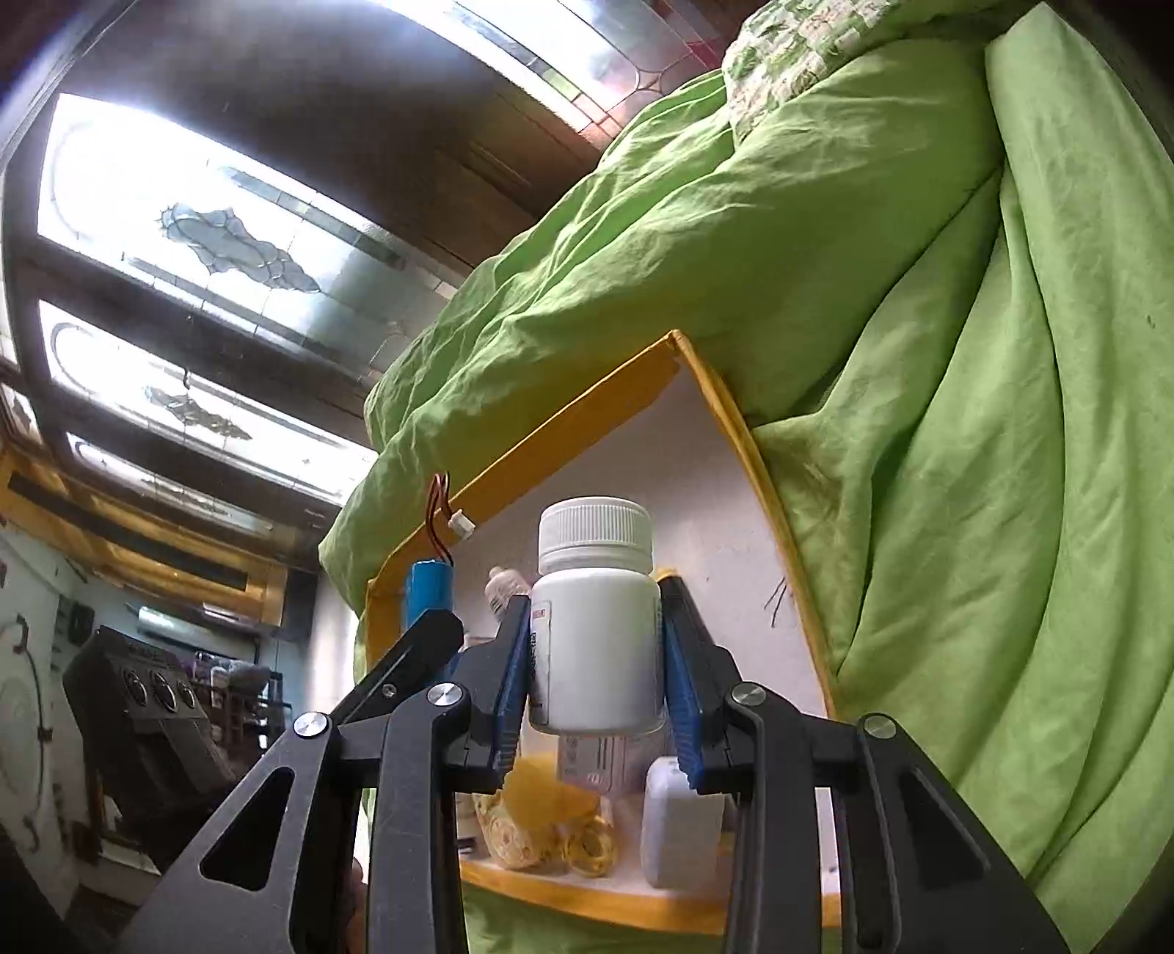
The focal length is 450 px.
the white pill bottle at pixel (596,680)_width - 3.0 cm
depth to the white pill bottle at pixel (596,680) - 9.4 cm
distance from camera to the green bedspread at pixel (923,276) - 12.3 cm
